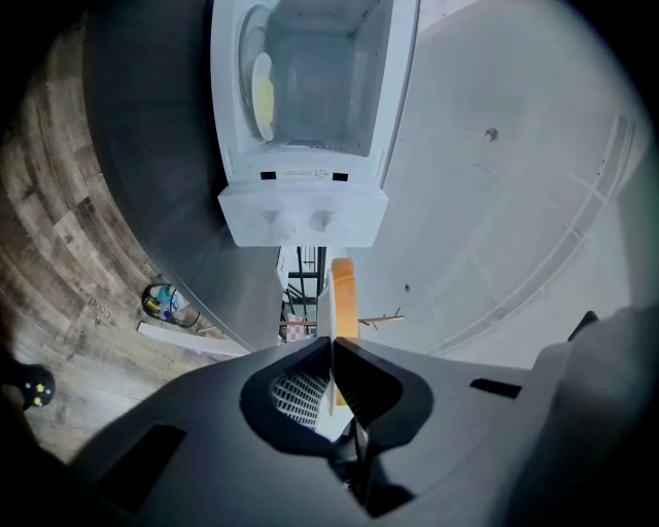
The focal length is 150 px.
Has the point at (334, 197) got more than 0.39 m of space between it and the camera? Answer yes or no. Answer: no
Which one's nearer, the point at (474, 280) or the point at (227, 287)? Answer: the point at (227, 287)
Does the point at (454, 210) appear closer to the camera than the point at (308, 201) in this picture? Answer yes or no. Answer: no
Estimate how far from the lens the point at (389, 330) is. (in metres) No need to be exact. Answer: 3.95 m
What distance is the point at (246, 190) from the camera at, in metres? No need to be exact. Answer: 0.19 m
